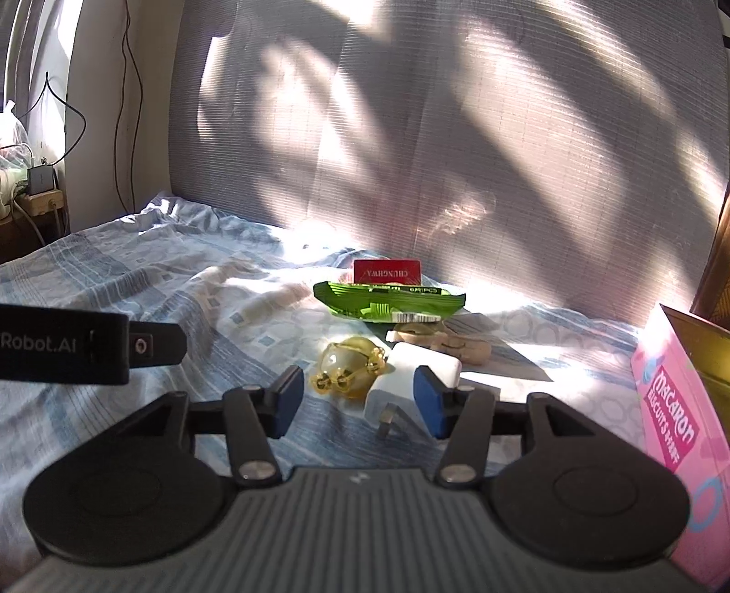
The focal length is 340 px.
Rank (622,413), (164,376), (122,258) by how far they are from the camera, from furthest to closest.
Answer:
(122,258)
(622,413)
(164,376)

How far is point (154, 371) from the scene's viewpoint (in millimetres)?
179

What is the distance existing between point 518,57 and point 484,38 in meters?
0.04

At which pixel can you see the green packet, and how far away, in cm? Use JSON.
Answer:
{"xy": [388, 300], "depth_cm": 21.1}

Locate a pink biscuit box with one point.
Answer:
(675, 410)

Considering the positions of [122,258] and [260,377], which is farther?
[122,258]

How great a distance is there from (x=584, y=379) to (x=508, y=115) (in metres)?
0.26

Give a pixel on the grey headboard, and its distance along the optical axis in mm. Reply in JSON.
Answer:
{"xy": [410, 136], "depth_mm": 337}

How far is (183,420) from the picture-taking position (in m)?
0.07

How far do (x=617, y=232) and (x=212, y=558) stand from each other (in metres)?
0.39

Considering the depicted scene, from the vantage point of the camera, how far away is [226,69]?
0.39m

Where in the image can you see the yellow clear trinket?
(346, 365)

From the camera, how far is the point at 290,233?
16.90 inches

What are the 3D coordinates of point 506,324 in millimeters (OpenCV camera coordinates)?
(147, 31, 311)

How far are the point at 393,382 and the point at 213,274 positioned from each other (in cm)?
21.0

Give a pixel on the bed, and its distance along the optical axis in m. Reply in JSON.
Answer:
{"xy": [136, 273], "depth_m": 0.294}

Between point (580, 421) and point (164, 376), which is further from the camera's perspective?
point (164, 376)

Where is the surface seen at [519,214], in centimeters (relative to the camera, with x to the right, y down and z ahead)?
(16.9, -8.2, 31.9)

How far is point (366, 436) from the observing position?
0.18m

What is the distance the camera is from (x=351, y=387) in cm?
19.1

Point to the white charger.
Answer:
[410,370]

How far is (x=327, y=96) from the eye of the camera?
1.162 feet

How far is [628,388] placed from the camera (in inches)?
9.18
